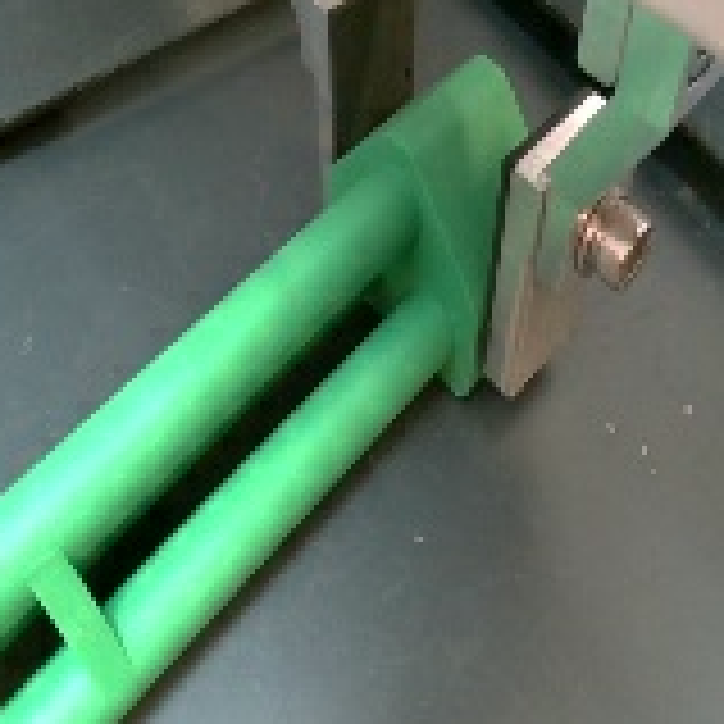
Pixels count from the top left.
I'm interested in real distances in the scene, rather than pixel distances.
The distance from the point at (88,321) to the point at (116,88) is 6 cm.
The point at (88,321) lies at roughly 15 cm from the camera.
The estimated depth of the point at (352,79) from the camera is 15 cm.
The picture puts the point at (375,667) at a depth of 12 cm.
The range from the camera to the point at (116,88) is 18 cm.
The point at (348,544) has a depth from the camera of 13 cm.
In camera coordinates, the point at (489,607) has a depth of 12 cm.
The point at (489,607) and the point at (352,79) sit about 8 cm from each other.
